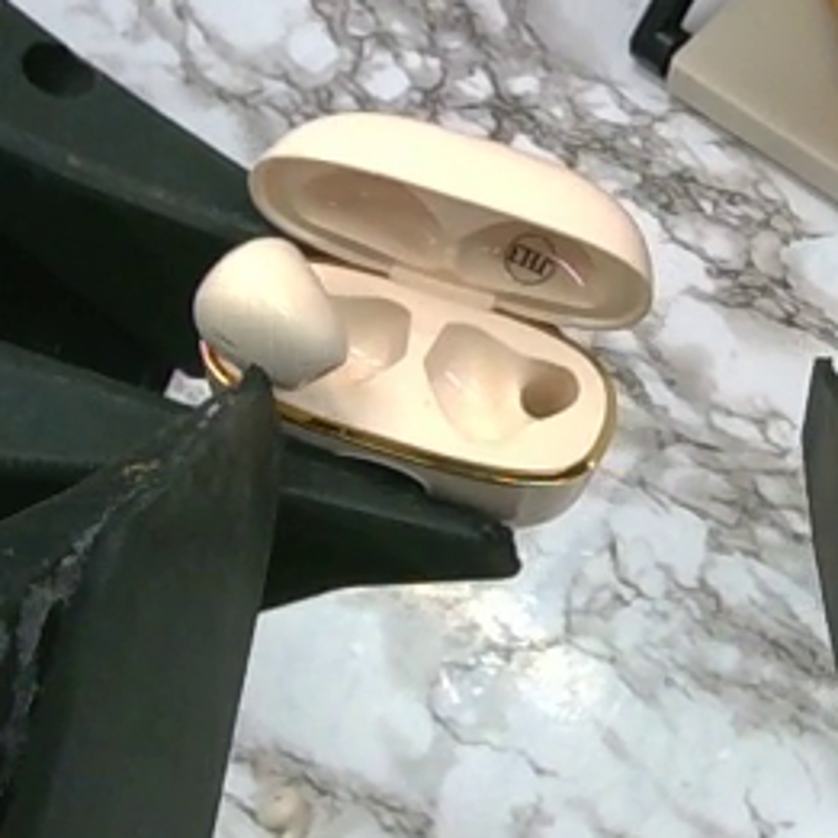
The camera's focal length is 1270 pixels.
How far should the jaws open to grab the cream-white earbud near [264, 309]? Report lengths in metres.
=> 0.015 m
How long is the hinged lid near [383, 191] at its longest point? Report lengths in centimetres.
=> 5.0 cm
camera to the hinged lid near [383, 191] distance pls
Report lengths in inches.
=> 6.2 in
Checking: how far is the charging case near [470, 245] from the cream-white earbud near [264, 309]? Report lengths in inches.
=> 1.1 in
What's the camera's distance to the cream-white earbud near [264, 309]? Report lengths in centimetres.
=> 14.9 cm
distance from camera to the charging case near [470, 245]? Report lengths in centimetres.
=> 16.4 cm
